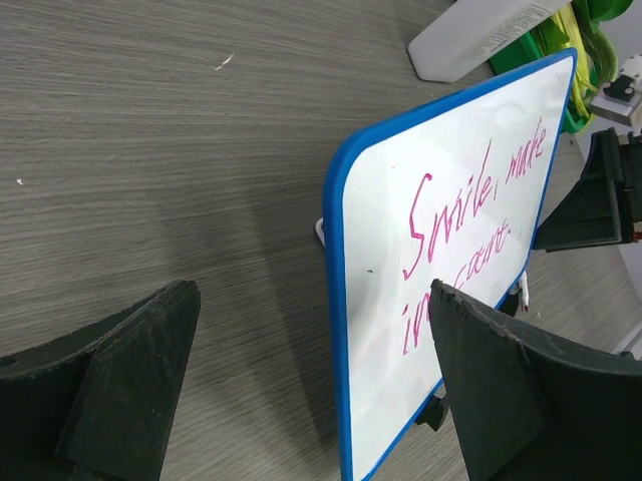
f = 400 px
Figure out whether the spot at pixel (526, 73) or the spot at pixel (47, 414) is nearer the camera.
That would be the spot at pixel (47, 414).

Depth estimate for the spot at pixel (426, 459), please. (Unit: centimetres)
I'd estimate 29.5 cm.

please estimate depth for the spot at pixel (20, 108)
(Unit: centimetres)
Approximately 20.1 cm.

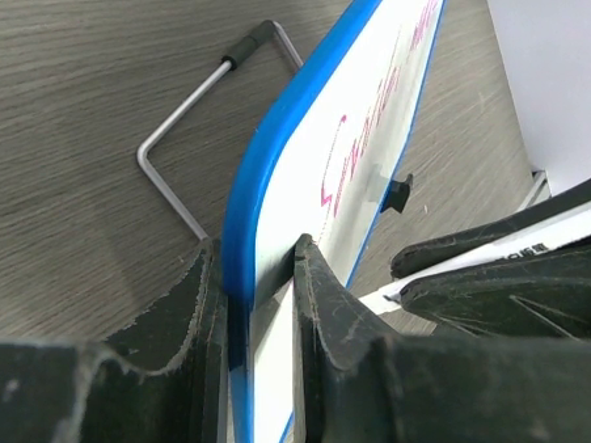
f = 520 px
Figure out whether the spot at pixel (514, 222) or the spot at pixel (180, 77) is nearer the camera.
That would be the spot at pixel (514, 222).

Depth estimate for the spot at pixel (430, 249), please. (Unit: centimetres)
I'd estimate 19.9 cm.

please estimate depth for the spot at pixel (28, 177)
(Unit: centimetres)
Approximately 20.7 cm.

